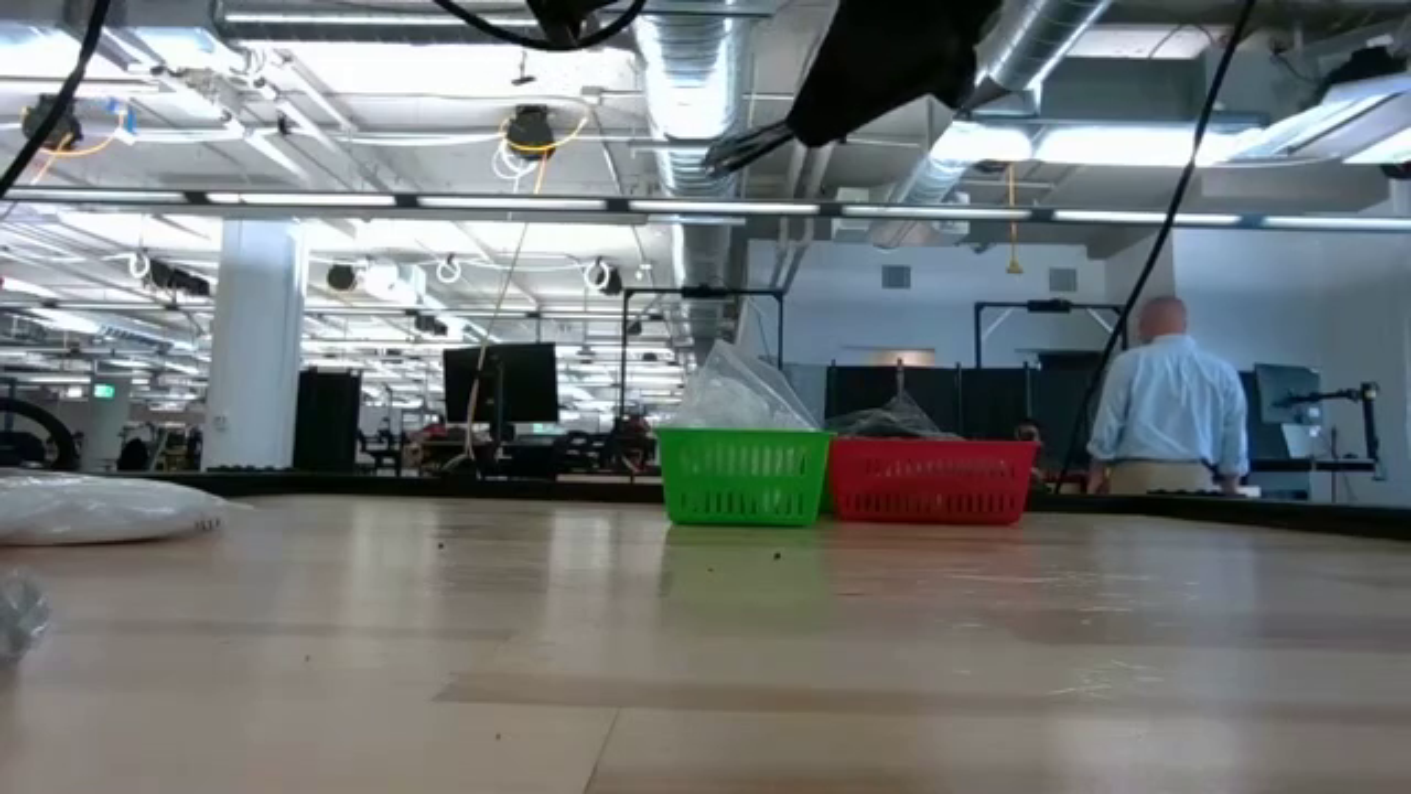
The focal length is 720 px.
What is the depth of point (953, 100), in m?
0.38
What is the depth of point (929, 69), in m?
0.33
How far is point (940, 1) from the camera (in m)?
0.28
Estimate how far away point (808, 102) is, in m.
0.33
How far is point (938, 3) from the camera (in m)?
0.28
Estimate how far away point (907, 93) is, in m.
0.34
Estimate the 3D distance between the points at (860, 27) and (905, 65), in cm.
2.6
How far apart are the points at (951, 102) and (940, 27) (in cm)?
10.2
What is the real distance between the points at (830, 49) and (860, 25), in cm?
1.6
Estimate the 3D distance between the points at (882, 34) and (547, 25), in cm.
16.0
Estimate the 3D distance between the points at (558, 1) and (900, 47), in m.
0.18
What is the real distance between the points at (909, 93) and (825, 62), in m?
0.05
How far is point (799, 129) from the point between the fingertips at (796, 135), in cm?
0.9
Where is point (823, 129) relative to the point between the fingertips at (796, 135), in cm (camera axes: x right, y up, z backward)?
1.3, 0.3, 0.0
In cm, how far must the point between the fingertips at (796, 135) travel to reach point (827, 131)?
1.5
